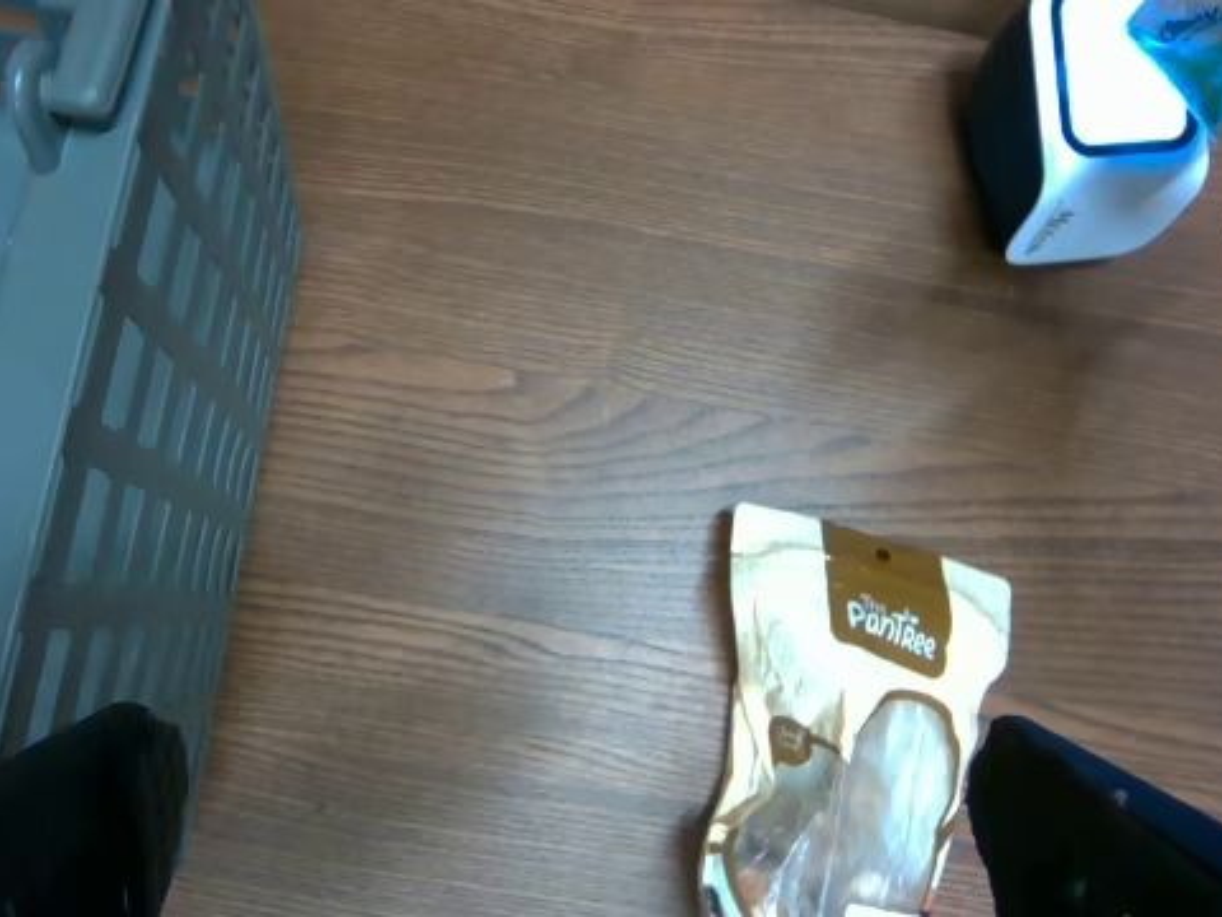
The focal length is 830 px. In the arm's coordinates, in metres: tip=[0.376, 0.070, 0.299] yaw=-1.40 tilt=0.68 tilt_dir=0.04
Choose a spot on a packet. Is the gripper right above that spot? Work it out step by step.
Packet: at (874, 622)
Going straight down, the gripper lands at: (499, 668)
Gap right in the image ≈ 0.168 m
Gap up in the image ≈ 0.022 m
Image right, in the arm's axes = (cos(yaw), sin(yaw)) = (cos(-1.40), sin(-1.40)) = (0.170, -0.985)
Image up, in the arm's axes = (-sin(yaw), cos(yaw)) = (0.985, 0.170)
Move = gap right × image right + gap up × image up = 0.168 × (0.170, -0.985) + 0.022 × (0.985, 0.170) = (0.050, -0.162) m
New position = tip + move = (0.376, 0.070) + (0.050, -0.162) = (0.426, -0.092) m
Distance to move = √(0.050² + (-0.162)²) = 0.170 m
Lined up (within 0.02 m)? 0.170 ≥ 0.02, so no
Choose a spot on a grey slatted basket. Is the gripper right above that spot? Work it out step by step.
Grey slatted basket: at (24, 263)
Going straight down, the gripper lands at: (499, 668)
Gap right in the image ≈ -0.099 m
Gap up in the image ≈ 0.082 m
Image right, in the arm's axes = (cos(yaw), sin(yaw)) = (cos(-1.40), sin(-1.40)) = (0.170, -0.985)
Image up, in the arm's axes = (-sin(yaw), cos(yaw)) = (0.985, 0.170)
Move = gap right × image right + gap up × image up = -0.099 × (0.170, -0.985) + 0.082 × (0.985, 0.170) = (0.064, 0.111) m
New position = tip + move = (0.376, 0.070) + (0.064, 0.111) = (0.440, 0.181) m
Distance to move = √(0.064² + 0.111²) = 0.128 m
Lined up (within 0.02 m)? 0.128 ≥ 0.02, so no
